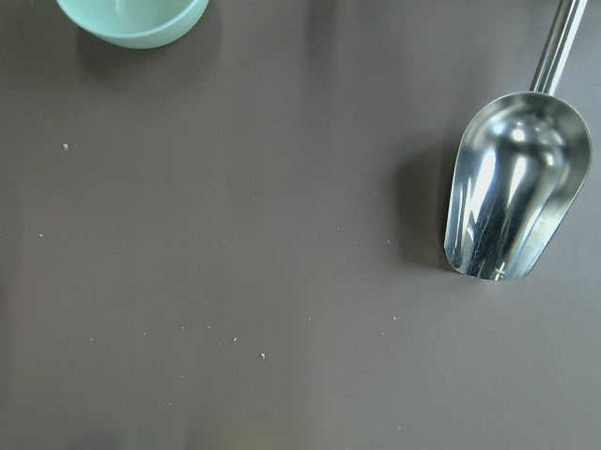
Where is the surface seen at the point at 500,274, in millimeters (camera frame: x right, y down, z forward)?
(154, 39, 338)

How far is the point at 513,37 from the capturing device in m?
0.379

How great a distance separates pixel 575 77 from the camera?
37.2cm

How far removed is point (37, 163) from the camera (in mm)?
389

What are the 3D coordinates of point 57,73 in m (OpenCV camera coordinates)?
(-0.224, -0.138, 0.398)

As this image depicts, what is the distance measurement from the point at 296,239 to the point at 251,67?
16.0 centimetres

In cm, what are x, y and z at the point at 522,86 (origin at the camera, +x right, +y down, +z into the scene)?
(19.0, -11.8, 37.4)

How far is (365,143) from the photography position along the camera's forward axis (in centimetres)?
37.5

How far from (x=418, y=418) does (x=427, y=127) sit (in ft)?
0.791

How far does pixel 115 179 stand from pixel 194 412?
0.212 meters

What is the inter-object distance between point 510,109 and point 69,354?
411mm

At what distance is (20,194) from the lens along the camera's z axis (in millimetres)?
387

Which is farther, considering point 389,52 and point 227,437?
point 389,52

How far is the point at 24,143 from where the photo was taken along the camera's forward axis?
0.392 meters

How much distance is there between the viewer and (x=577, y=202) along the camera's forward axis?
0.360 metres

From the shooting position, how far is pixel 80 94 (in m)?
0.394

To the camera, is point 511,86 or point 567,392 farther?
point 511,86

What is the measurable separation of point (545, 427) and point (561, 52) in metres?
0.291

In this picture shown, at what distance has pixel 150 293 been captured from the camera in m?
0.371

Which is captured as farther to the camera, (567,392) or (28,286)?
(28,286)

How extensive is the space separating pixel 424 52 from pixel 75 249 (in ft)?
1.152
